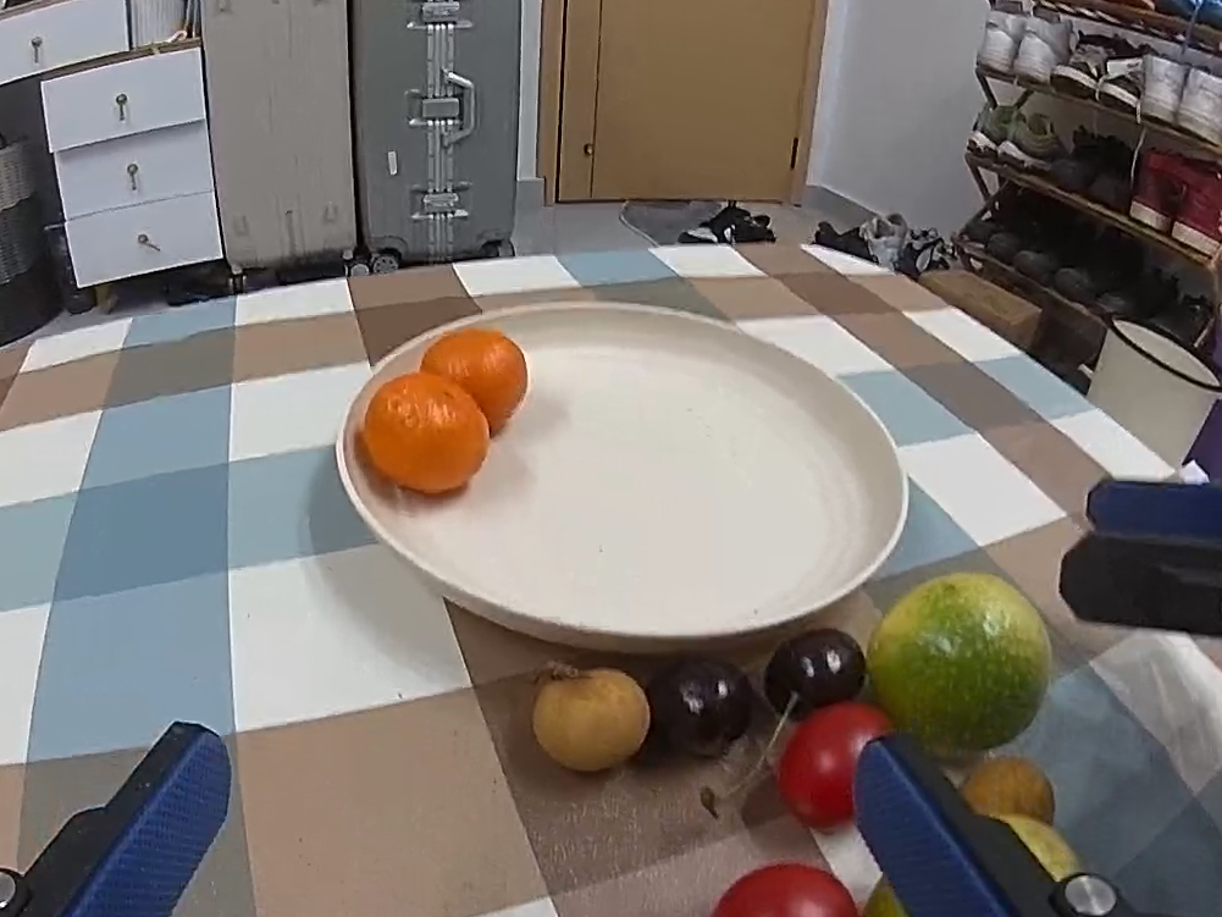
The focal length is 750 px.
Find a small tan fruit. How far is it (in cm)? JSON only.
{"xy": [589, 718], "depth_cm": 18.5}
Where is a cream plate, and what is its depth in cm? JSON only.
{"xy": [683, 603], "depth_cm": 24.6}
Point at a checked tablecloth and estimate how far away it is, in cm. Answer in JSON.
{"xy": [132, 529], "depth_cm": 26.8}
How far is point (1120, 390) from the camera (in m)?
1.062
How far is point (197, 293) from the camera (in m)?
1.638
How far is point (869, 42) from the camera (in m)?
1.982
